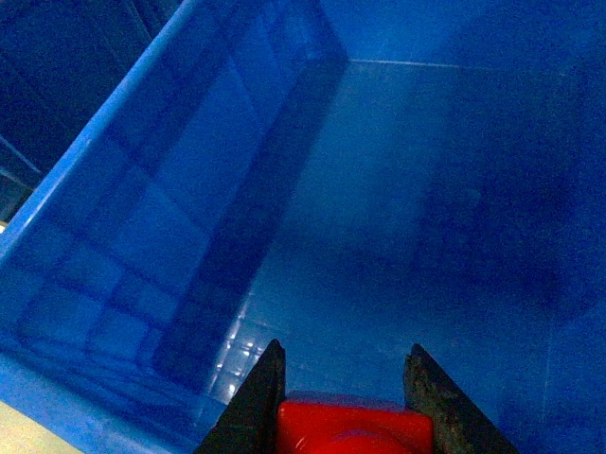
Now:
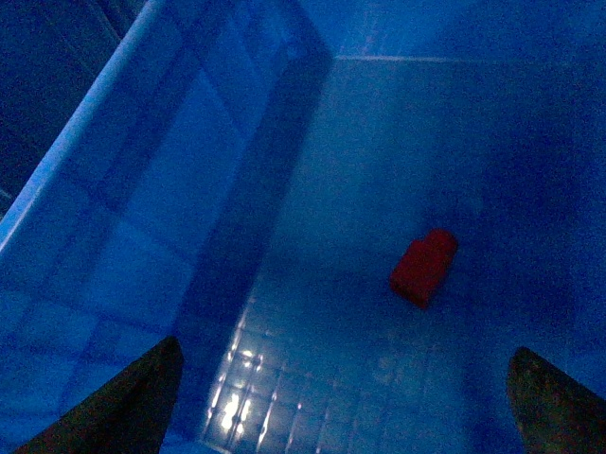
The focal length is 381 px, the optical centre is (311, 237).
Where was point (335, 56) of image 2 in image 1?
[352, 58]
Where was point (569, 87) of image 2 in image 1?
[565, 95]
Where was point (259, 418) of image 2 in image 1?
hidden
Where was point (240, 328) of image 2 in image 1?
[250, 296]
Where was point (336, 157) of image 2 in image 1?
[347, 148]
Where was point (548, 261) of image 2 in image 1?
[538, 247]
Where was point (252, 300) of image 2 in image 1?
[262, 270]
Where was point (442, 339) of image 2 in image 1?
[437, 311]
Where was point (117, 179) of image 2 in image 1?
[152, 144]
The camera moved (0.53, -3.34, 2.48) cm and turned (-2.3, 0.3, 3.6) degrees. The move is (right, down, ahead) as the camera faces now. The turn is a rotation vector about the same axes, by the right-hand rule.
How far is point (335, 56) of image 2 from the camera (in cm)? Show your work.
Match in image 1: (352, 58)
Lens distortion: small
With the camera's turn undone = (352, 58) rotated by (2.3, -0.3, -3.6) degrees = (339, 37)
Parallax in y = 37 - 56 = -19 px
Pixels from centre = 37 - 237 = -200 px
Depth = (focal length × move down - pixels from centre × move ahead) / parallax = (381 × (-3.34) - (-200) × 2.48) / (-19) = (-1272.54 - (-496)) / (-19) = -776.54 / (-19) = 40.9 cm
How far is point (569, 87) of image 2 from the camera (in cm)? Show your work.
Match in image 1: (565, 95)
Lens distortion: small
With the camera's turn undone = (565, 95) rotated by (2.3, -0.3, -3.6) degrees = (556, 62)
Parallax in y = 62 - 87 = -25 px
Pixels from centre = 62 - 237 = -175 px
Depth = (focal length × move down - pixels from centre × move ahead) / parallax = (381 × (-3.34) - (-175) × 2.48) / (-25) = (-1272.54 - (-434)) / (-25) = -838.54 / (-25) = 33.5 cm
